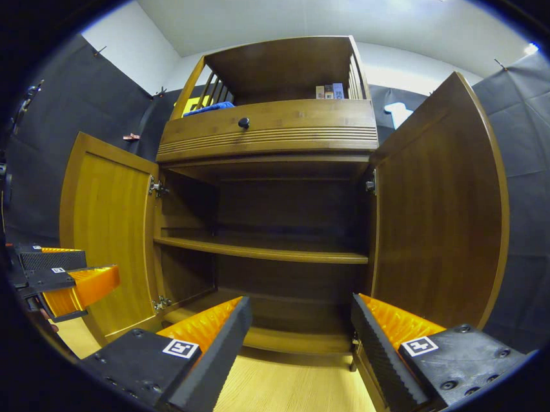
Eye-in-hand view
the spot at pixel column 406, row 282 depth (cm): 20.8
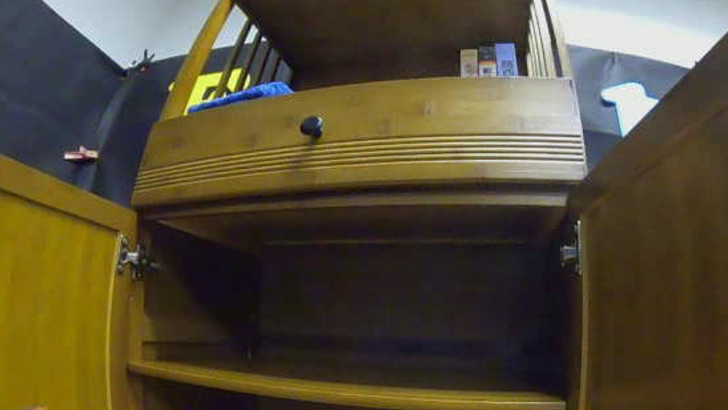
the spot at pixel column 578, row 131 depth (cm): 39.5
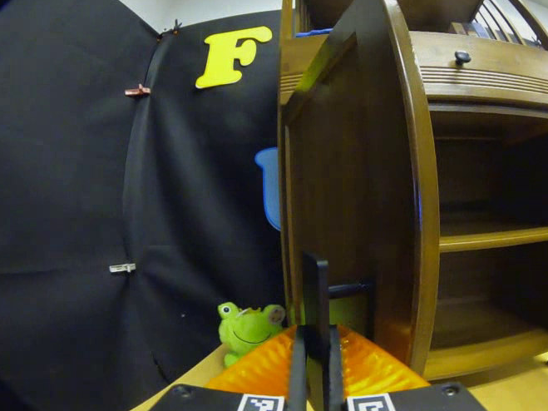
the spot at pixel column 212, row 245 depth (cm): 90.4
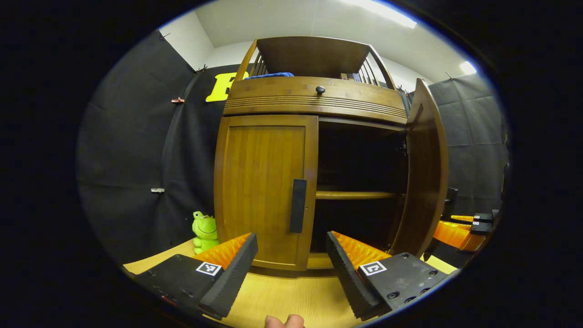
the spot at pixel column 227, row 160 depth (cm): 37.5
